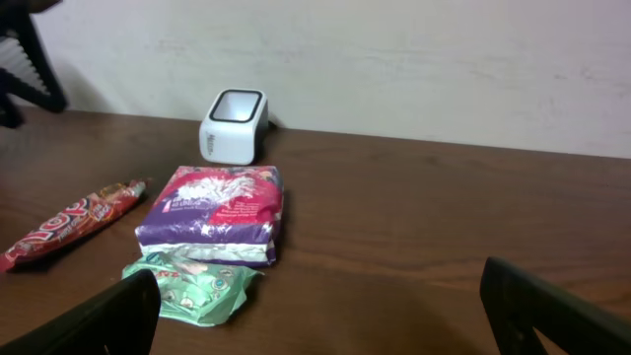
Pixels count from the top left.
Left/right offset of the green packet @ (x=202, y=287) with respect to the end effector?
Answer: Left by 8.8 cm
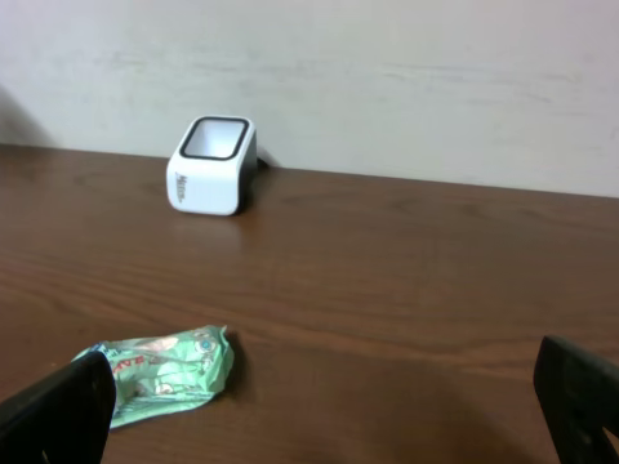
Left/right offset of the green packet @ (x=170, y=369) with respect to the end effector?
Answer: Left by 8.9 cm
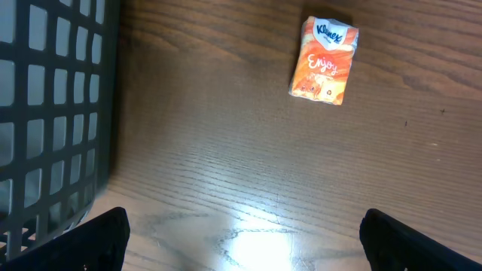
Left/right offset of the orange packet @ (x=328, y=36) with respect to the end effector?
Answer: Right by 8.0 cm
